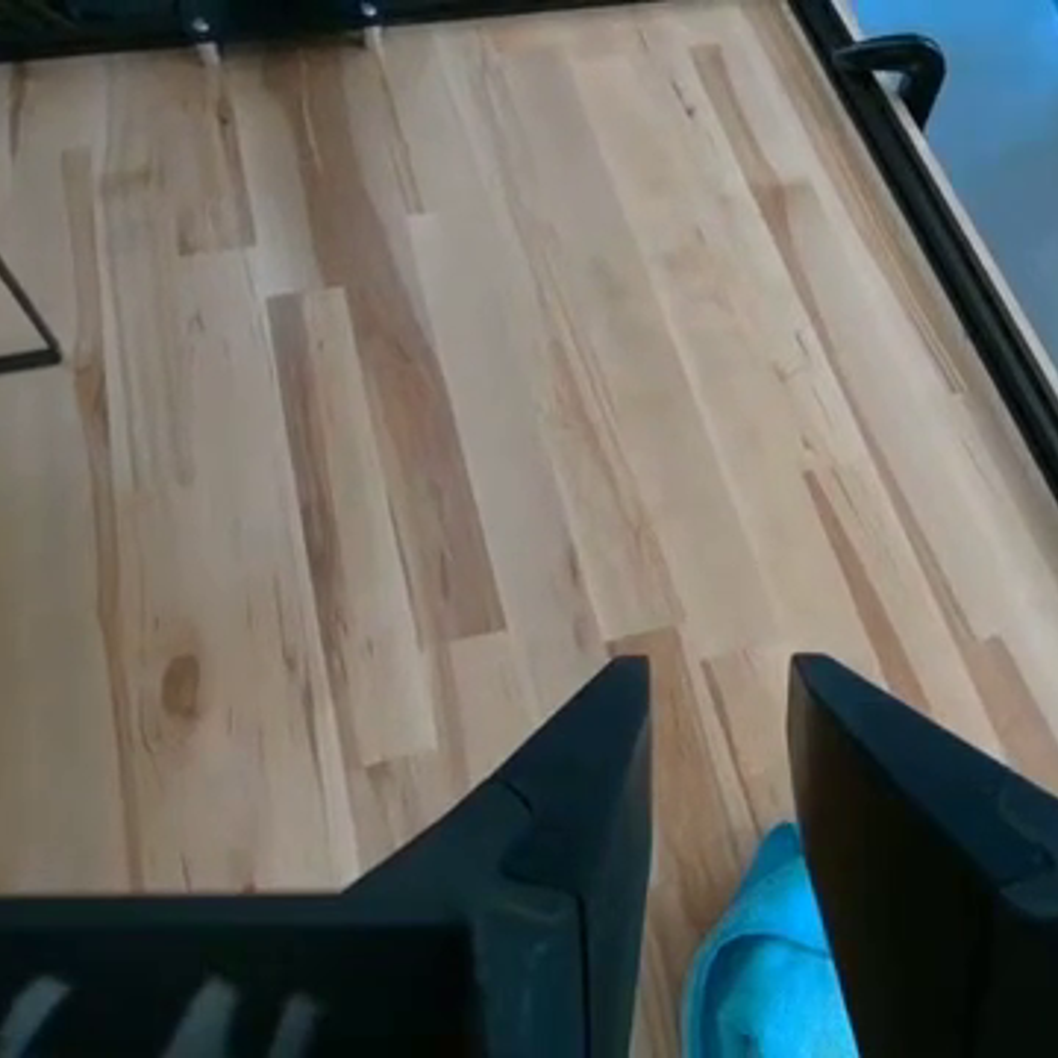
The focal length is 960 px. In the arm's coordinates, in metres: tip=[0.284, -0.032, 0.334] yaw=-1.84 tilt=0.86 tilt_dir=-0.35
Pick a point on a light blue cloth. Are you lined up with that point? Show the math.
Light blue cloth: pixel (762, 1009)
Going straight down, the gripper lands at: (590, 958)
Gap right in the image: about 0.065 m
Gap up in the image: about -0.021 m
Image right, in the arm's axes = (cos(yaw), sin(yaw)) = (cos(-1.84), sin(-1.84)) = (-0.266, -0.964)
Image up, in the arm's axes = (-sin(yaw), cos(yaw)) = (0.964, -0.266)
Move = gap right * image right + gap up * image up = 0.065 * (-0.266, -0.964) + (-0.021) * (0.964, -0.266) = (-0.038, -0.057) m
Goal = tip + move = (0.284, -0.032) + (-0.038, -0.057) = (0.246, -0.089) m
Length of the move = sqrt((-0.038)^2 + (-0.057)^2) = 0.069 m
Lined up (within 0.02 m)? 0.069 >= 0.02, so no
